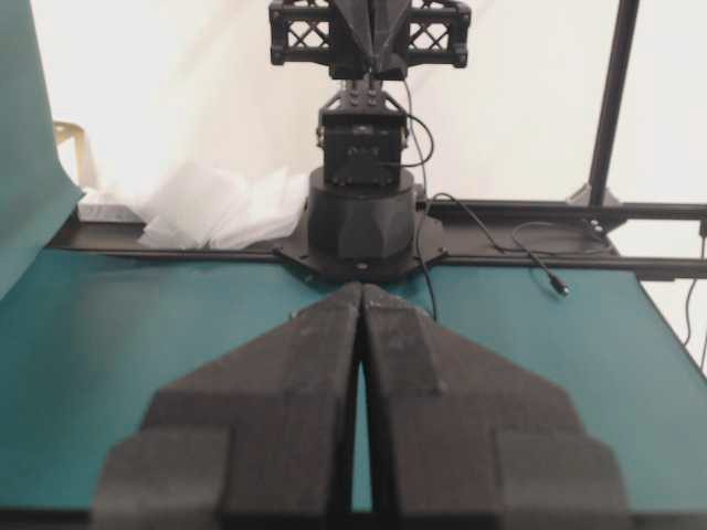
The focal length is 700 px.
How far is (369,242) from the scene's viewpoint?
0.593 metres

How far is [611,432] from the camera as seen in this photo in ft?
1.489

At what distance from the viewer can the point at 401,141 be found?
565mm
